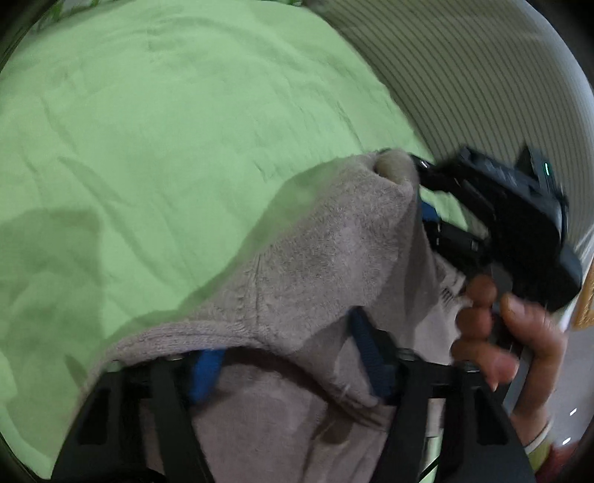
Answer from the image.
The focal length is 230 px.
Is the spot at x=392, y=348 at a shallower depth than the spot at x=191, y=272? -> Yes.
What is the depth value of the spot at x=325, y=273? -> 10.3 cm.
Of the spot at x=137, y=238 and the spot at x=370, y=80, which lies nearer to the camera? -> The spot at x=137, y=238.
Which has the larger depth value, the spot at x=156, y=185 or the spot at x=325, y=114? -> The spot at x=325, y=114.
